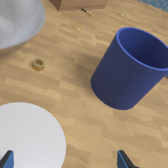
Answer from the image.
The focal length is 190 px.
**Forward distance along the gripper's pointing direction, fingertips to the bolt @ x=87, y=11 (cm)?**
The along-axis distance from the fingertips to the bolt @ x=87, y=11 works out to 26.7cm.

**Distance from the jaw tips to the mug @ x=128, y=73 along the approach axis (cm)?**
The axial distance from the jaws to the mug @ x=128, y=73 is 5.9cm.

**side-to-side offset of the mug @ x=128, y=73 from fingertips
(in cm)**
The left/right gap between the gripper fingers and the mug @ x=128, y=73 measures 7.0cm right.

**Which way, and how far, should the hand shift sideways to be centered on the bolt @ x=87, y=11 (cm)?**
Centering the tool tip on the bolt @ x=87, y=11 calls for a sideways translation of 4.6cm right.

